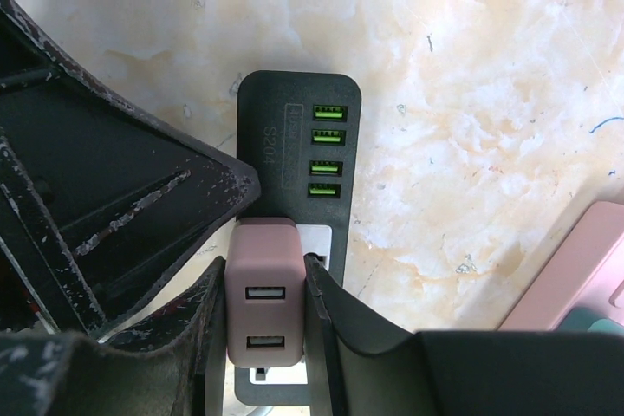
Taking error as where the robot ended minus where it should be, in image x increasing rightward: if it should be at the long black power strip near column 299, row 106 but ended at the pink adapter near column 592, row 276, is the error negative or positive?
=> positive
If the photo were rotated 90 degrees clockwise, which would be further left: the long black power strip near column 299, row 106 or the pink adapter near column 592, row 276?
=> the pink adapter
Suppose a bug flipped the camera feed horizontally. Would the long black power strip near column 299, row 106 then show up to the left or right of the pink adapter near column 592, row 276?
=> right
